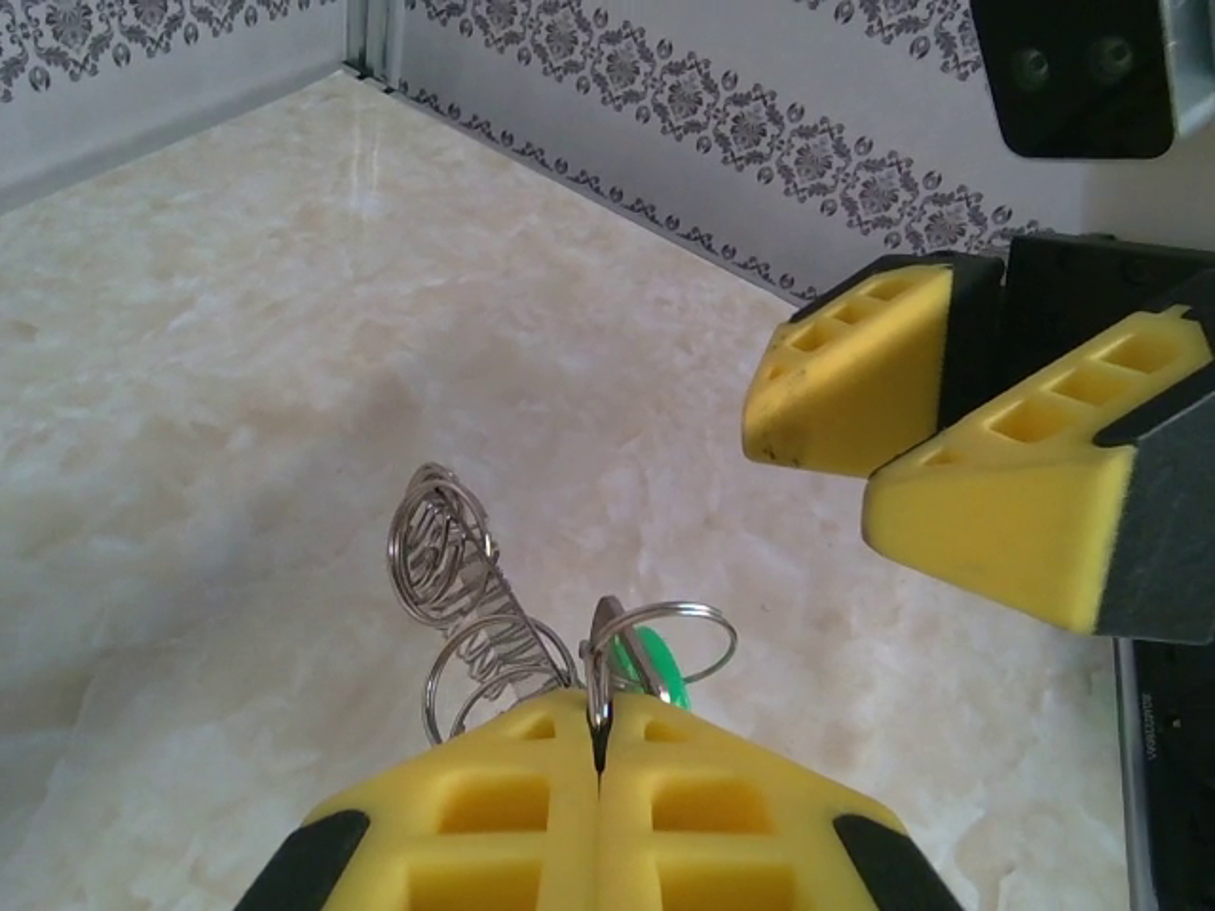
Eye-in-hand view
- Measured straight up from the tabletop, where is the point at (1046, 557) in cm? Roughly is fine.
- 24 centimetres
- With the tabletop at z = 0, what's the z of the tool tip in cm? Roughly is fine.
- 23 centimetres
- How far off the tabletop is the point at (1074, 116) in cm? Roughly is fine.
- 28 centimetres
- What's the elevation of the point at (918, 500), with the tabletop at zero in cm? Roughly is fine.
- 24 centimetres
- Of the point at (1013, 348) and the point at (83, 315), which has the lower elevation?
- The point at (83, 315)
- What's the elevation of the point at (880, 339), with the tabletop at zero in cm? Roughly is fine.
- 23 centimetres
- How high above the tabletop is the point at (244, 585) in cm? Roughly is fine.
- 0 centimetres
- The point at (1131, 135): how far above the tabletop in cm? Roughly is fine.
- 28 centimetres
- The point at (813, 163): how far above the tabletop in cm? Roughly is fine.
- 7 centimetres
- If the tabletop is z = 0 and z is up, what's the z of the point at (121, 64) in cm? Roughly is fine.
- 4 centimetres
